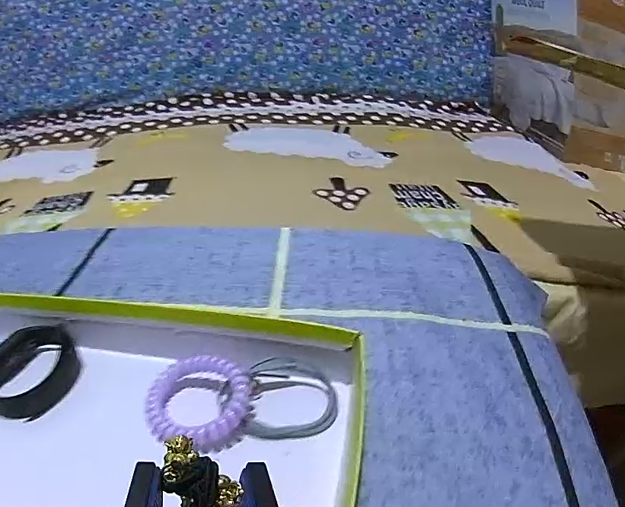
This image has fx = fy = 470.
Tell me the distance from the viewpoint to the spot at pixel (100, 365). Round it.
It's 0.2 meters away.

What's the camera depth reading for the spot at pixel (415, 97)? Round it.
The camera is 1.4 meters from the spot at pixel (415, 97).

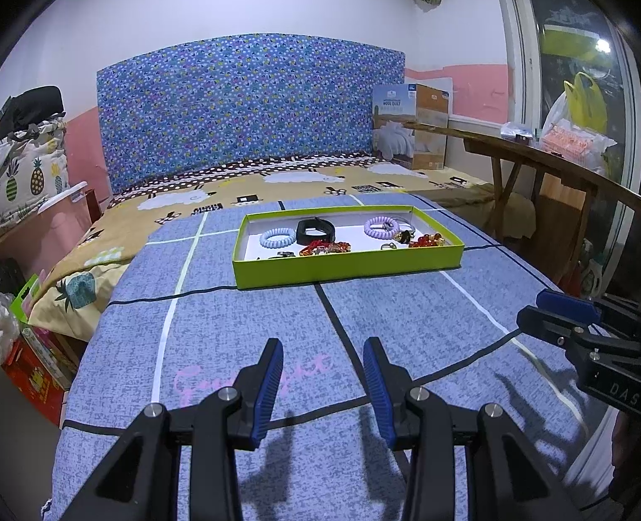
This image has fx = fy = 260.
Tell me the distance from the viewpoint to the spot at pixel (380, 98). Round it.
It's 1.3 meters away.

What's the camera depth reading for the spot at pixel (454, 337)? Round it.
The camera is 0.2 meters from the spot at pixel (454, 337).

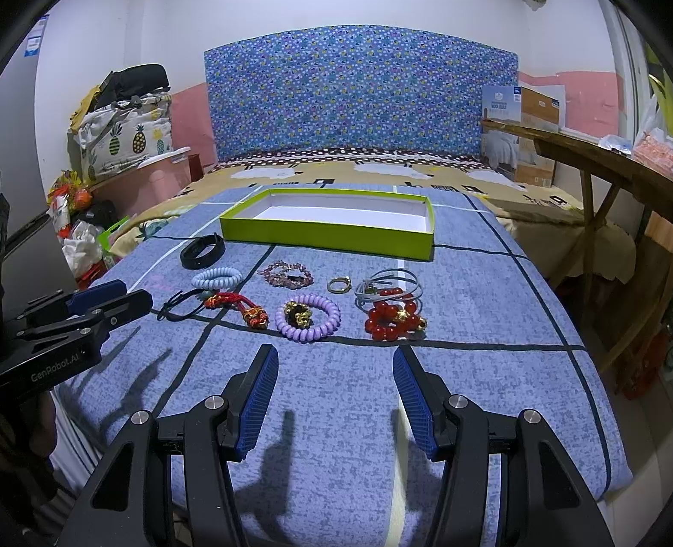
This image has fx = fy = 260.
Tell me the distance from the viewpoint to the spot at pixel (443, 83). Round it.
It's 1.2 meters away.

What's the camera depth reading for the spot at pixel (155, 216)? Round it.
The camera is 0.7 meters from the spot at pixel (155, 216).

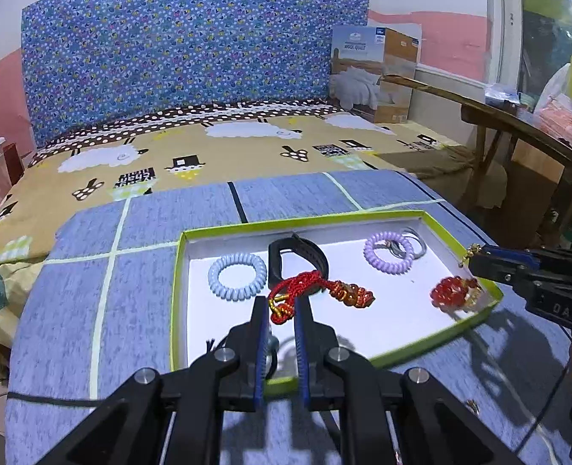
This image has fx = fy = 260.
Tell me the distance from the viewpoint to the spot at pixel (126, 121). Round it.
It's 1.0 meters away.

What's the camera depth reading for the spot at pixel (165, 60)? Round it.
The camera is 0.9 meters from the spot at pixel (165, 60).

